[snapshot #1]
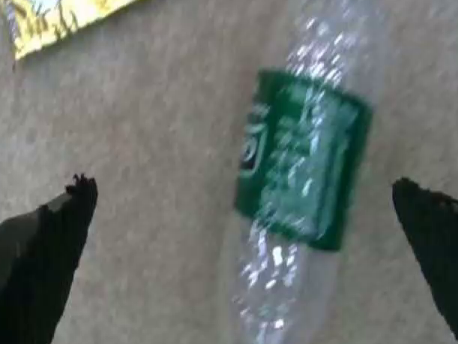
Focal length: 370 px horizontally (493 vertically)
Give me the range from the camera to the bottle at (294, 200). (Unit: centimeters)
16.6 centimeters
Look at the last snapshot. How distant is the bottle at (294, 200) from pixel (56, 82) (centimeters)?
17.4 centimeters
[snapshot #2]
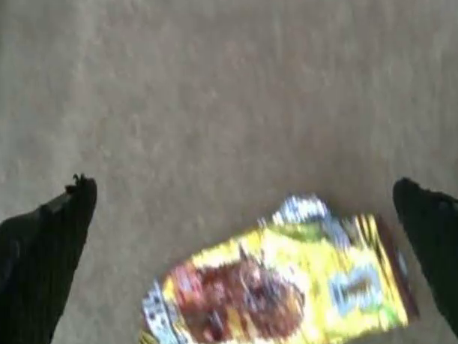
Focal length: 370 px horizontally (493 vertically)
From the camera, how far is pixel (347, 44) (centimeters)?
25.8 centimeters
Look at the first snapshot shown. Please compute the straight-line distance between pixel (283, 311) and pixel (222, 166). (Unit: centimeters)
8.0 centimeters
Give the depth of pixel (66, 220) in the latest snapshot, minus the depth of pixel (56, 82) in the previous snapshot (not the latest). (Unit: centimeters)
-14.0 centimeters
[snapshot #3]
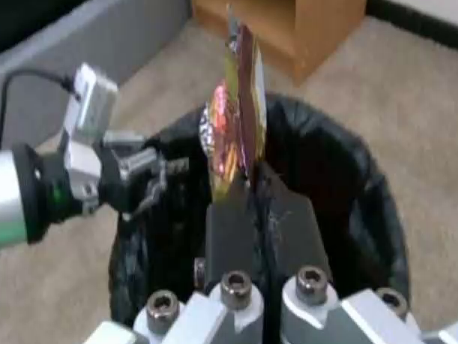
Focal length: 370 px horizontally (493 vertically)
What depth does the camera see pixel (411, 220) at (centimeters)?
69.5 centimeters
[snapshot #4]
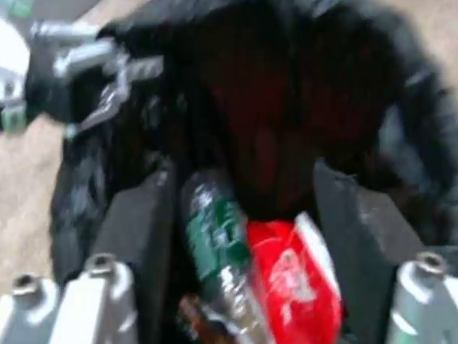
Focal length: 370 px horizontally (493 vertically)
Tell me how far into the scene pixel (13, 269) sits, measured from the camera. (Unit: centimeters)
57.0 centimeters
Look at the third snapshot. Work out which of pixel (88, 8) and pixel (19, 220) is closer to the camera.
Pixel (19, 220)
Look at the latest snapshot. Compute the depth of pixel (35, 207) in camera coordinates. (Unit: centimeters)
62.8 centimeters
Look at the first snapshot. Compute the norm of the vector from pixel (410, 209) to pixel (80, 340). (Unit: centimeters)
21.0 centimeters
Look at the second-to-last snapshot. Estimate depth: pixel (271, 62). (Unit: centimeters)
97.5 centimeters
